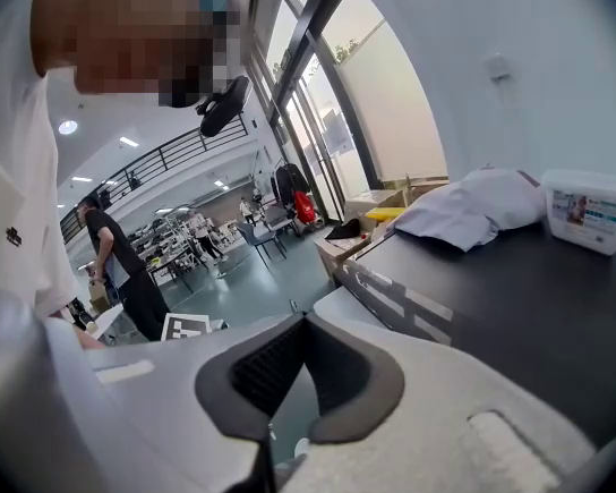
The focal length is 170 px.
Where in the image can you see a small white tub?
(590,207)

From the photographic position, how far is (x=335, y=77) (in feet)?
3.95

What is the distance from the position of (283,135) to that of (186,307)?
3724mm

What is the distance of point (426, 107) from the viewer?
795 millimetres

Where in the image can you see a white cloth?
[475,212]

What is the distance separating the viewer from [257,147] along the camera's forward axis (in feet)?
13.55

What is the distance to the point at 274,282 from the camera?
2165mm

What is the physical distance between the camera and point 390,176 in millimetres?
1455

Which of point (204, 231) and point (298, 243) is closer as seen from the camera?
point (298, 243)

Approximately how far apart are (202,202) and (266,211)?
7.839 feet

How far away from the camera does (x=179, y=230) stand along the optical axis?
12.781ft

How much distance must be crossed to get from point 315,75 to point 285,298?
254.6cm

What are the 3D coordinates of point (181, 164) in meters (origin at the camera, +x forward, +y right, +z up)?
(3.580, -3.316, 2.076)

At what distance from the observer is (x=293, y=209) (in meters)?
3.06

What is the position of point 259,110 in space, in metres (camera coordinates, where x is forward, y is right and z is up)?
(3.127, -1.089, 3.058)

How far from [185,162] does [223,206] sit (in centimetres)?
159.8

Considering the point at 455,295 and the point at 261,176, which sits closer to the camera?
the point at 455,295

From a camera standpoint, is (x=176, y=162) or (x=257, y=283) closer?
(x=257, y=283)

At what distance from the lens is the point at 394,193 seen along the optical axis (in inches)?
46.68
